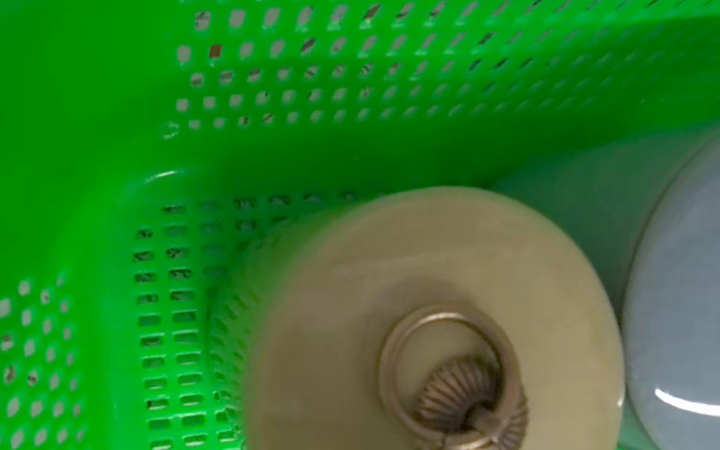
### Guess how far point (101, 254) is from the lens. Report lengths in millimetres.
Around 172 millimetres.

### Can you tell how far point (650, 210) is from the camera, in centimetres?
Around 13.2 centimetres.

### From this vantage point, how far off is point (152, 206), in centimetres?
Around 17.8 centimetres.

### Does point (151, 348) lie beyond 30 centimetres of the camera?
No.

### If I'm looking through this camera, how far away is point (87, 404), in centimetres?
Around 15.7 centimetres.

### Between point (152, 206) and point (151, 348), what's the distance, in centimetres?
Around 4.3 centimetres.

